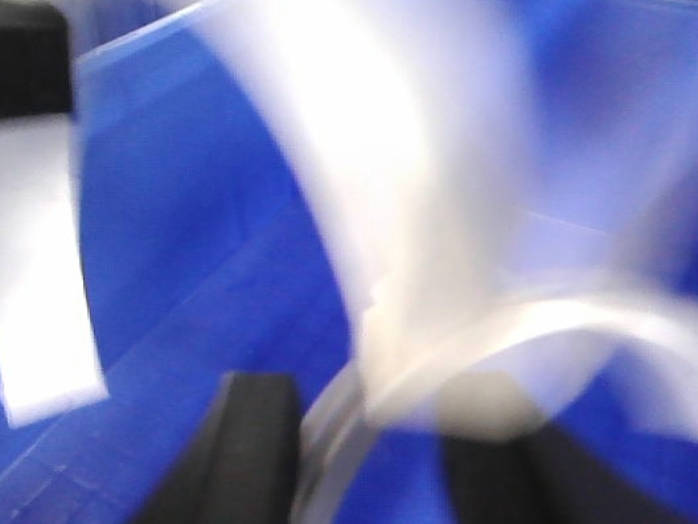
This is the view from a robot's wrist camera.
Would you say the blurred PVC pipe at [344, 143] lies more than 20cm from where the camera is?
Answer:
nope
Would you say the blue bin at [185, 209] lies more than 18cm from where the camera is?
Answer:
yep
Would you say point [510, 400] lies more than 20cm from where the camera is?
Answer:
nope
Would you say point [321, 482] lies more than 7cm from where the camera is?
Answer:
yep
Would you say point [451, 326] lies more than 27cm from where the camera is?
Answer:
nope
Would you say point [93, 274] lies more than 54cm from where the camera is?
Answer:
nope
